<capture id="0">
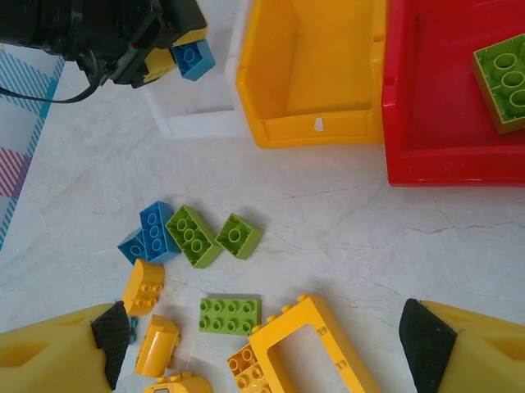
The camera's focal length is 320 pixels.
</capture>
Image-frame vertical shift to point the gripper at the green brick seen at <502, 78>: Up.
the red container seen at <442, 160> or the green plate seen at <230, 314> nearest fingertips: The red container.
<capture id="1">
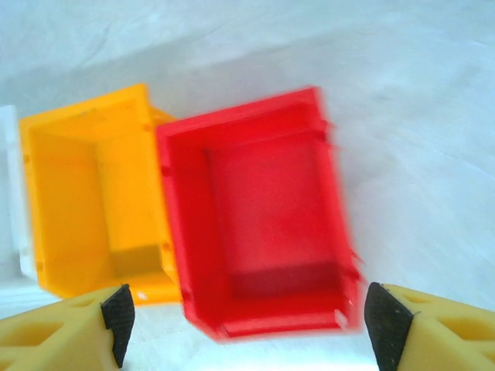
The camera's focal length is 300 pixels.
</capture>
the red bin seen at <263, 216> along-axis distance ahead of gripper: 170 mm.
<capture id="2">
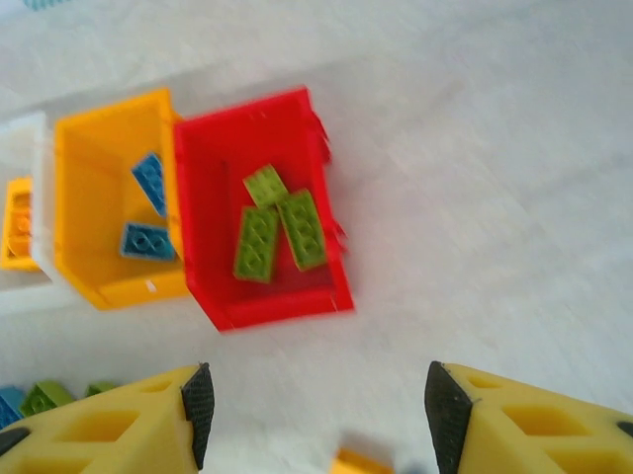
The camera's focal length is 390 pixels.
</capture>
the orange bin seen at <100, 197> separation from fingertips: 362 mm.
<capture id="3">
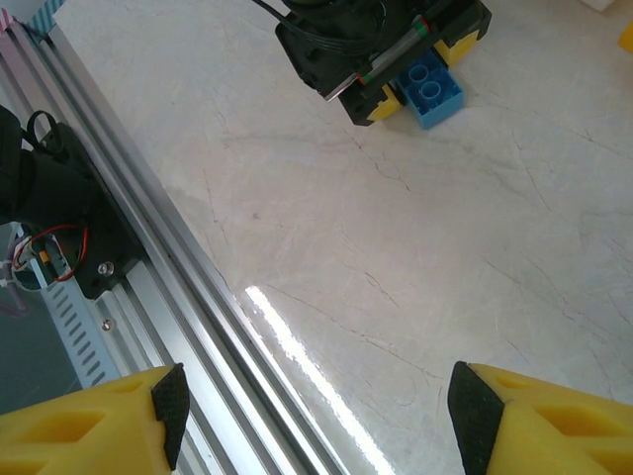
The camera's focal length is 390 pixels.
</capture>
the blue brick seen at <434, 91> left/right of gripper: Right.
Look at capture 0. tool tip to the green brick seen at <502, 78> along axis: 173 mm.
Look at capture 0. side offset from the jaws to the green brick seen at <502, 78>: Right by 170 mm.
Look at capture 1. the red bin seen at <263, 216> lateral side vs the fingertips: Right.
